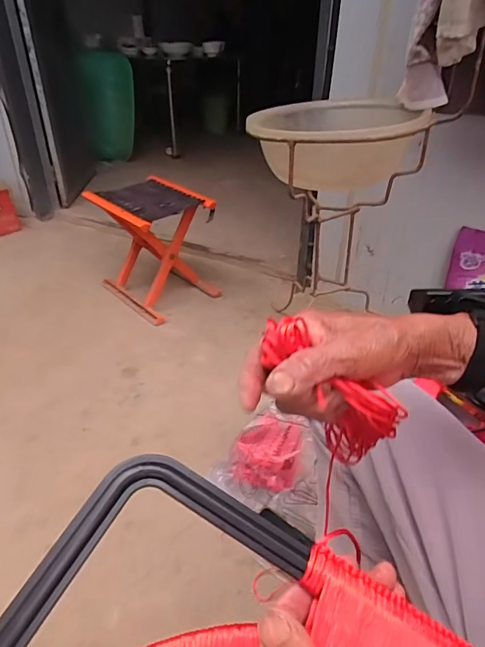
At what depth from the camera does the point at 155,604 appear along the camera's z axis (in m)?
0.705

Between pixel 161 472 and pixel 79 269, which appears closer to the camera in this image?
pixel 161 472

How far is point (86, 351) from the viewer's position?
47.53 inches

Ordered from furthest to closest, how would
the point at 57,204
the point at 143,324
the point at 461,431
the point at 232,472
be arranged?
the point at 57,204
the point at 143,324
the point at 232,472
the point at 461,431

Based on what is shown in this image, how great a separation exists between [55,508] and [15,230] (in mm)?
1483

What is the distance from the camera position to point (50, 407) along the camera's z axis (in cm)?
103.9

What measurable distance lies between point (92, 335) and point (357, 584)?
45.47 inches

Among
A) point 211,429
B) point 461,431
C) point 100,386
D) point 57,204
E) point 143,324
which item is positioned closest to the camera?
point 461,431

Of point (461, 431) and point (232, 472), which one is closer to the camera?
point (461, 431)

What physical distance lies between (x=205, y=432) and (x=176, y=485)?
0.755 meters

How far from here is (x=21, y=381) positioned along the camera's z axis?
111.9 centimetres

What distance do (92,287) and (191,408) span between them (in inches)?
26.39

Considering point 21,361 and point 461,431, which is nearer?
point 461,431

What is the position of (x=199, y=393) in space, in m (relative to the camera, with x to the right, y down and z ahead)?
(-0.106, 0.172, 1.082)

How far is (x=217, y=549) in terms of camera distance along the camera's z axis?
757mm

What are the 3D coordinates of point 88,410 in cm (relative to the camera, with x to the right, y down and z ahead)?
(-35.8, 20.2, 102.5)

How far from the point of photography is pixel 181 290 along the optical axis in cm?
148.1

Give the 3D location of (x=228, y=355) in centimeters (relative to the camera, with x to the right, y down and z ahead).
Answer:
(-3.9, 8.7, 121.8)

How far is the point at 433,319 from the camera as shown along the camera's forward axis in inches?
12.93

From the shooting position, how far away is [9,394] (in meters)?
1.083

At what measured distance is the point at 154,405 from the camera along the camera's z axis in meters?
1.039

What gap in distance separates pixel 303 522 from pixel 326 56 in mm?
1309

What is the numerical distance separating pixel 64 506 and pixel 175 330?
587mm
